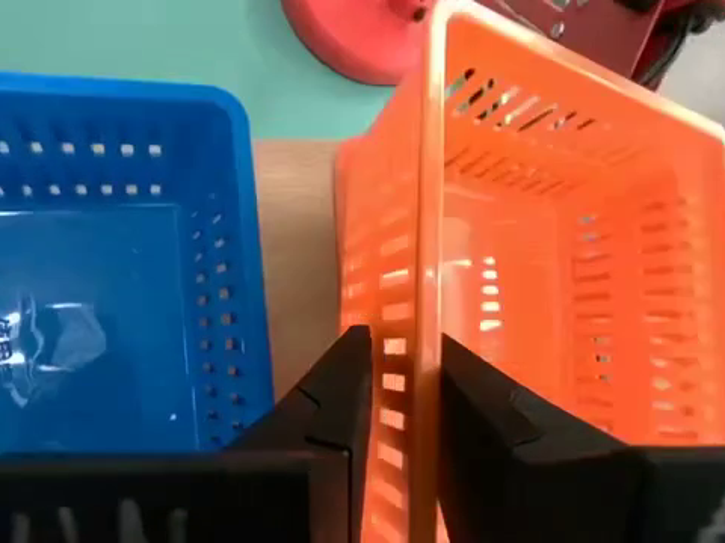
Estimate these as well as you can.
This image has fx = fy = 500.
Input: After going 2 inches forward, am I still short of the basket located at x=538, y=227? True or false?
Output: True.
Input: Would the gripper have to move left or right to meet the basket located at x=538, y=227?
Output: Right.
